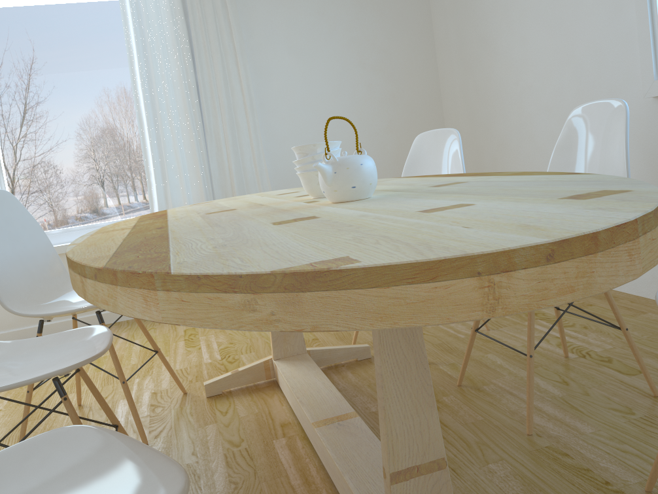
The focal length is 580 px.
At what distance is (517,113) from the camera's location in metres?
3.34

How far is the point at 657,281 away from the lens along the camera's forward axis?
8.53 feet

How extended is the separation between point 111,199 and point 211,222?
263 cm

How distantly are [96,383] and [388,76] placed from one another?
108 inches

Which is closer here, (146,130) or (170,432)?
(170,432)

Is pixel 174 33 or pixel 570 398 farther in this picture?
pixel 174 33

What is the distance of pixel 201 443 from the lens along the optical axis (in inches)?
74.3

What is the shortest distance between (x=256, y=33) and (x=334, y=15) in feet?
1.84

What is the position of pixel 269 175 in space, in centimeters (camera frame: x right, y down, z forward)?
(-41, -48, 390)

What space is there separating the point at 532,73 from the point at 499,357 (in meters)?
1.71

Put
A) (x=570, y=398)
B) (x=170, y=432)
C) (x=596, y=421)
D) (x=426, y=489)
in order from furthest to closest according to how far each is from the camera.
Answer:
1. (x=170, y=432)
2. (x=570, y=398)
3. (x=596, y=421)
4. (x=426, y=489)

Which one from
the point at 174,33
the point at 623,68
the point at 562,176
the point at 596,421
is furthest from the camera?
the point at 174,33

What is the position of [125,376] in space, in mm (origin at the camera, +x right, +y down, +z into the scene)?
(-913, 580, 2644)

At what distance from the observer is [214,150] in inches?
146

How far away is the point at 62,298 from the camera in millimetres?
2174

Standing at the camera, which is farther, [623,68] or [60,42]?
[60,42]

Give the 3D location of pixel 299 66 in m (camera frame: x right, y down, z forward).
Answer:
(-0.20, -1.23, 3.87)

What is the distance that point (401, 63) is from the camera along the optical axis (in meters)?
4.07

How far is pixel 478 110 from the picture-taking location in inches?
147

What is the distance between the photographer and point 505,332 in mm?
2493

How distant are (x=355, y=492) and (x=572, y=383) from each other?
953 millimetres

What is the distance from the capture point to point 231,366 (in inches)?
101

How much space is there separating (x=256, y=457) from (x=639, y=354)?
1179 mm
